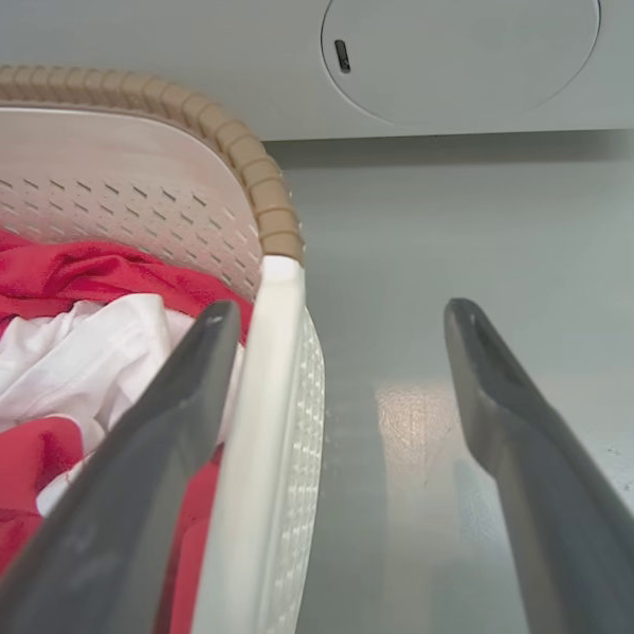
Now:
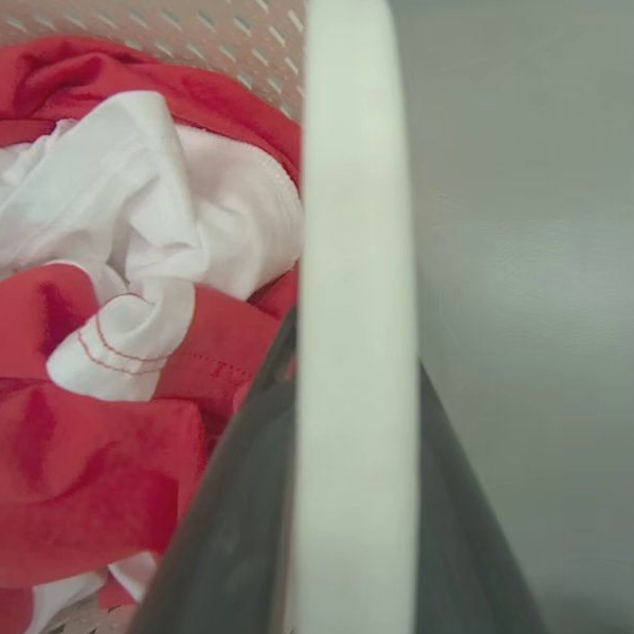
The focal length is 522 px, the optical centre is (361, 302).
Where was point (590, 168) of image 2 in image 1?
out of view
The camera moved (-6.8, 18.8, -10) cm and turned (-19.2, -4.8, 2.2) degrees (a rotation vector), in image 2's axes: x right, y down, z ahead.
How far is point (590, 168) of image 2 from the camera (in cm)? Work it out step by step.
Same point in image 1: out of view, so can't triangulate
Depth by eye ≈ 32.1 cm
